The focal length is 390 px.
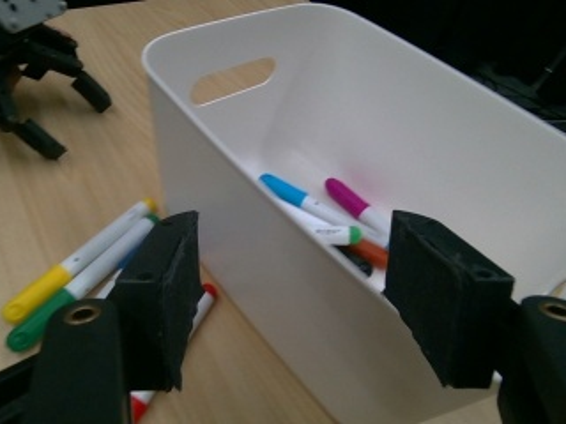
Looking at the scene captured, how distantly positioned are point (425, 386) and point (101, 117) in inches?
15.04

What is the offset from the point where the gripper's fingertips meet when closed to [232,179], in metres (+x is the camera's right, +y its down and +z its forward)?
(-0.027, -0.022, 0.071)

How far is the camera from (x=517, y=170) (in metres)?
0.26

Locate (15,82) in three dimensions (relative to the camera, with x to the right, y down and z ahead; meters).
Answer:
(-0.262, -0.128, 0.360)

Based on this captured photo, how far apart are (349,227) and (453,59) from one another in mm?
1767

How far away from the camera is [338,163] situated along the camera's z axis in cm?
37.2

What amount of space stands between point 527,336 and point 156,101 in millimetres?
202

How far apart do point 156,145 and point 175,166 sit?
0.078 ft

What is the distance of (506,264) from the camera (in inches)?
11.23

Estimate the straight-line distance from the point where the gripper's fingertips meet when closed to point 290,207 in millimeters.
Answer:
227

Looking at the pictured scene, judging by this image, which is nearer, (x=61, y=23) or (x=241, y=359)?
(x=241, y=359)

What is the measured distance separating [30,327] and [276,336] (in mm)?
157

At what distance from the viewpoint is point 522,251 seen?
273mm

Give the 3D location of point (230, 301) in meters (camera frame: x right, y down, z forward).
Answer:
(-0.040, 0.067, 0.289)

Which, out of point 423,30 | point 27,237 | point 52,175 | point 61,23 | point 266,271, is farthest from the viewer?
point 423,30

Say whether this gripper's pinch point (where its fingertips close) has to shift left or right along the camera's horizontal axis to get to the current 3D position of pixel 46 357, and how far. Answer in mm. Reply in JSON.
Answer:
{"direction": "left", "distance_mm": 37}

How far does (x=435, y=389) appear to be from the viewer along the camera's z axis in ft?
0.50

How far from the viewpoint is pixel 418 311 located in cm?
8.7

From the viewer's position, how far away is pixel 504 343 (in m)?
0.07

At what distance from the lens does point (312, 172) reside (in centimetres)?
38.3

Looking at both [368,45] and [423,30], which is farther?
[423,30]

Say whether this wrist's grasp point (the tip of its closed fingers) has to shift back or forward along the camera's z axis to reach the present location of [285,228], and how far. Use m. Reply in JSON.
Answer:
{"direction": "forward", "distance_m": 0.055}

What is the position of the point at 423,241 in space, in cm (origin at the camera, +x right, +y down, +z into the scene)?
(3.0, 0.6, 8.5)

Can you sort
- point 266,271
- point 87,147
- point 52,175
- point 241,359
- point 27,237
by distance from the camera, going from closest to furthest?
point 266,271 → point 241,359 → point 27,237 → point 52,175 → point 87,147

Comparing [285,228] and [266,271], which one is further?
[266,271]

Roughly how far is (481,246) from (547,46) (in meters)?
2.08

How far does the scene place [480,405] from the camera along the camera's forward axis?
27.5 cm
